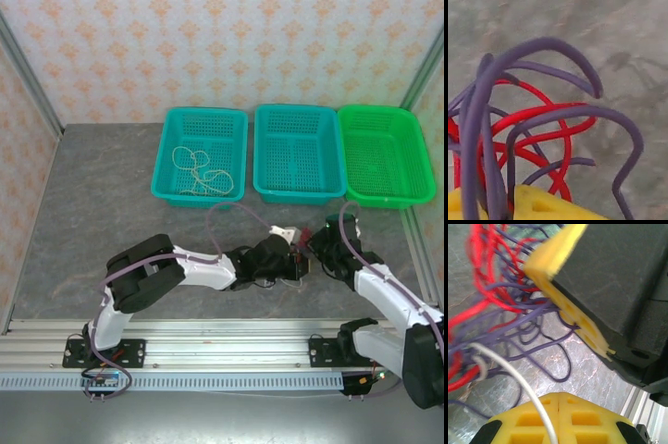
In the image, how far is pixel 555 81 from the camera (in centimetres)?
14.6

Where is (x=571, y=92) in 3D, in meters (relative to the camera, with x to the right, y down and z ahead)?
(0.005, -0.007, 0.145)

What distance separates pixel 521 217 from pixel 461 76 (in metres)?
0.099

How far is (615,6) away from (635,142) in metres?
0.045

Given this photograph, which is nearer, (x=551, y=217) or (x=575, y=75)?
(x=551, y=217)

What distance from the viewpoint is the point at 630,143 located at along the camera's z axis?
0.451 feet

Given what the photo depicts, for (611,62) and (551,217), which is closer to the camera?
(551,217)

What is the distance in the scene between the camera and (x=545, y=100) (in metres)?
0.146

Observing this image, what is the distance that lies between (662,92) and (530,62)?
4.4cm

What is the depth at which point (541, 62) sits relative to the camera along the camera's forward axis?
0.482ft

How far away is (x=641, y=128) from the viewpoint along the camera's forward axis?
136 millimetres

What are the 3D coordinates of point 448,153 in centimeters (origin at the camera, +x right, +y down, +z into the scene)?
(-4.8, 1.9, 17.2)

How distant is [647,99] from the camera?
5.27 inches

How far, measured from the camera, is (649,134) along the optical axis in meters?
0.135

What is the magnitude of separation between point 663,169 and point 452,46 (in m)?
0.095

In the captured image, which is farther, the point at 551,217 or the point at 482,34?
the point at 482,34

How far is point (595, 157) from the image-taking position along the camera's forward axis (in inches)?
5.66

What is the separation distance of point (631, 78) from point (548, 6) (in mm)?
40

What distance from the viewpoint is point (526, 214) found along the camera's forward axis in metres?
0.080

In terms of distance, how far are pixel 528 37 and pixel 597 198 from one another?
2.46 inches

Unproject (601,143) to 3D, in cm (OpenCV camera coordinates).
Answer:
(1.4, 1.1, 14.2)

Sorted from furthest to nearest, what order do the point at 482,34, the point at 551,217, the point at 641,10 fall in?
the point at 482,34
the point at 641,10
the point at 551,217

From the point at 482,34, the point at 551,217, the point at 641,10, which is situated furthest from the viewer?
the point at 482,34
